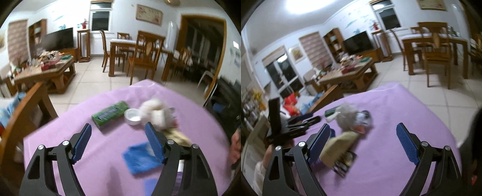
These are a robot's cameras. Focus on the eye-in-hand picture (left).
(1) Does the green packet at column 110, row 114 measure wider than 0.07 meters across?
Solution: Nope.
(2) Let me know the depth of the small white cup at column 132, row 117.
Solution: 7.9 inches or so.
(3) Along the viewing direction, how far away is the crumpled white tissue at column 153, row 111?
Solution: Maybe 6.3 inches.
